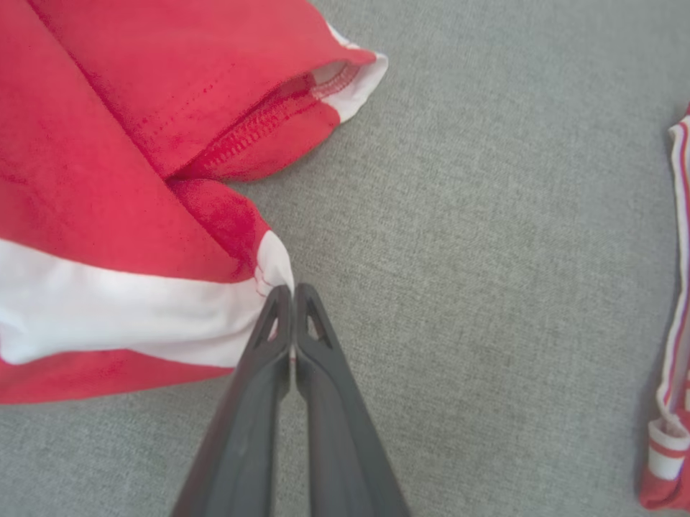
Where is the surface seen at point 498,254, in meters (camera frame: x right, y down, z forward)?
(0.061, -0.001, 0.149)

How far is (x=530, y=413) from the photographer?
0.14 metres

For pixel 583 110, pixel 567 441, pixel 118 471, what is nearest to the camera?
pixel 118 471

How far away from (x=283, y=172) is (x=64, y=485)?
0.14m

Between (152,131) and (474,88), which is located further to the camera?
(474,88)

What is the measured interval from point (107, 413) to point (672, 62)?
327 millimetres

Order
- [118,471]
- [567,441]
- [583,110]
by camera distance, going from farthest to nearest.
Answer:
1. [583,110]
2. [567,441]
3. [118,471]

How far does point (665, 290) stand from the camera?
0.541 feet

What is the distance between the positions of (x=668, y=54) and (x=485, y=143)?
147 millimetres

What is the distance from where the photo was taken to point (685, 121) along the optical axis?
187mm

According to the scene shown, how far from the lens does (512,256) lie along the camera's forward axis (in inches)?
5.93

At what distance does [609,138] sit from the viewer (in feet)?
0.59

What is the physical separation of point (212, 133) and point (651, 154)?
0.668ft

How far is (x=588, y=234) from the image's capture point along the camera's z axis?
0.16 meters

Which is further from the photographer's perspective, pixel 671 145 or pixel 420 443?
pixel 671 145

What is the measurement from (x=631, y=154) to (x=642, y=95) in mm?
40

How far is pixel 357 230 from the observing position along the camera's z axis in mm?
138

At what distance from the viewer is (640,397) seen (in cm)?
15.0

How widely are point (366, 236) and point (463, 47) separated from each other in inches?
4.18

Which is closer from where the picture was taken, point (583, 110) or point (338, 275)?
point (338, 275)

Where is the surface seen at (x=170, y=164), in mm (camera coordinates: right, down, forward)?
(-56, -31, 110)

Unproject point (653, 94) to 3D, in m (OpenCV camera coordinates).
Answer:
(0.159, -0.085, 0.198)

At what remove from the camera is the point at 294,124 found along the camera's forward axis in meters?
0.13
